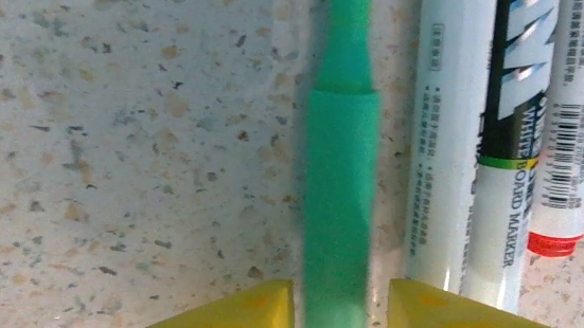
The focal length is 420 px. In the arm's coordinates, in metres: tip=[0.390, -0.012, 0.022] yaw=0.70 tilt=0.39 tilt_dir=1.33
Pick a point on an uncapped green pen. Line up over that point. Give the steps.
Uncapped green pen: pixel (341, 164)
Going straight down, the gripper lands at: (341, 300)
Error right in the picture ≈ -0.001 m
Error up in the picture ≈ 0.033 m
Picture right, in the arm's axes = (cos(yaw), sin(yaw)) = (cos(0.70), sin(0.70)) = (0.765, 0.644)
Picture up, in the arm's axes = (-sin(yaw), cos(yaw)) = (-0.644, 0.765)
Move = error right × picture right + error up × picture up = -0.001 × (0.765, 0.644) + 0.033 × (-0.644, 0.765) = (-0.022, 0.025) m
New position = tip + move = (0.390, -0.012) + (-0.022, 0.025) = (0.368, 0.013) m
Distance to move = √((-0.022)² + 0.025²) = 0.033 m
Already lined up (within 0.02 m)? 0.033 ≥ 0.02, so no
